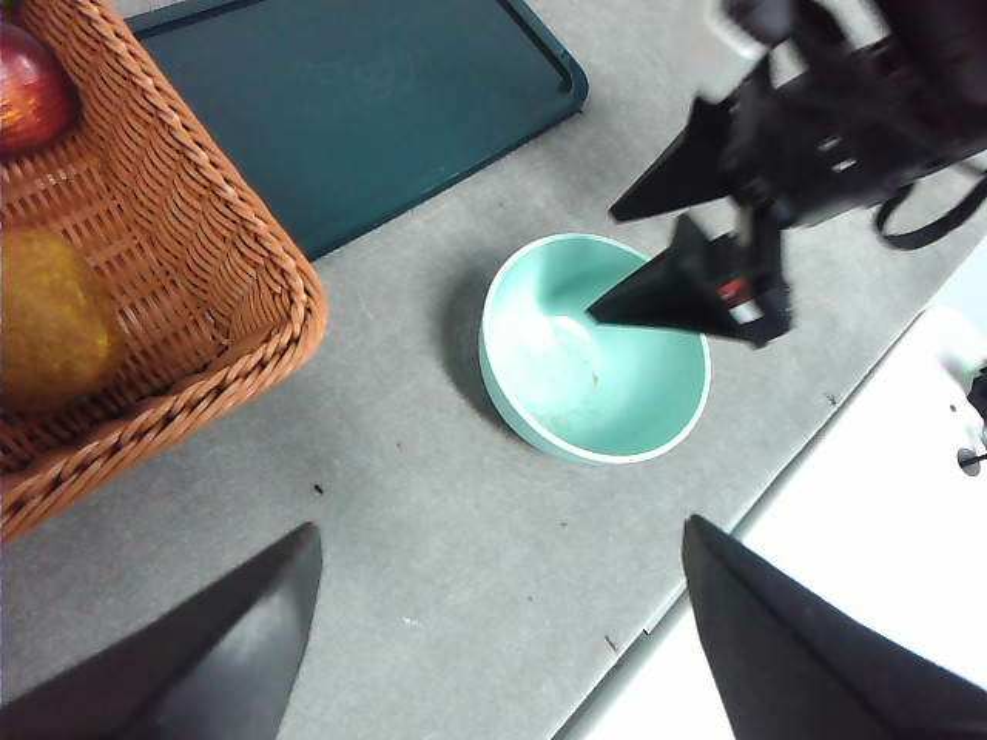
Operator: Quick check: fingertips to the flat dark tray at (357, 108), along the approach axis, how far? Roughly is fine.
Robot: about 32 cm
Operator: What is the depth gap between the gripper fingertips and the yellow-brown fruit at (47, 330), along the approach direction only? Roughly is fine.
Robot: about 15 cm
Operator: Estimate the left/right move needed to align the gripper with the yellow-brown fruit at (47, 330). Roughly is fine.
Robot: 17 cm left
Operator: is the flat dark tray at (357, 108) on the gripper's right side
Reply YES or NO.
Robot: NO
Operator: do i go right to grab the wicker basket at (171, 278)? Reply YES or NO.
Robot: NO
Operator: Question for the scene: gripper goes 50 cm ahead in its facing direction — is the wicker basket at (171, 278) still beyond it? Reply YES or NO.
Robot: NO
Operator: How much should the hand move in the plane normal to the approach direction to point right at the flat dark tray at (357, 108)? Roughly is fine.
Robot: 9 cm left; 7 cm up
